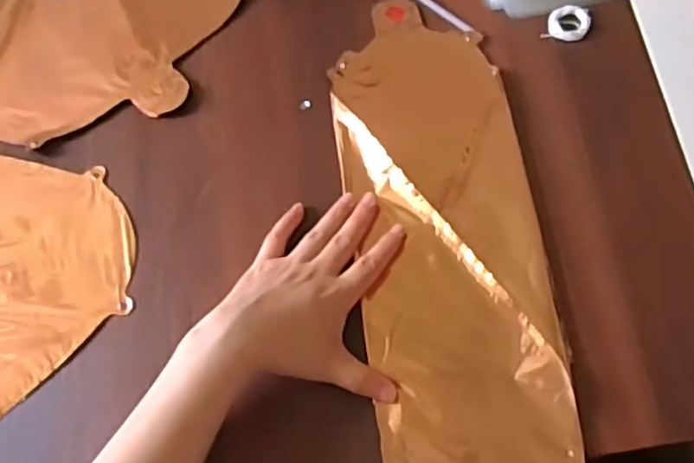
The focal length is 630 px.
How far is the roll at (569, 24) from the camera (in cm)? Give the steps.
Endpoints: (546, 23), (591, 23)
Physical size ~ 3.7 cm
Apparent size = 591 - 546 = 45 px
Distance = focal length * physical size / apparent size = 630 * 3.7 / 45 = 51.8 cm
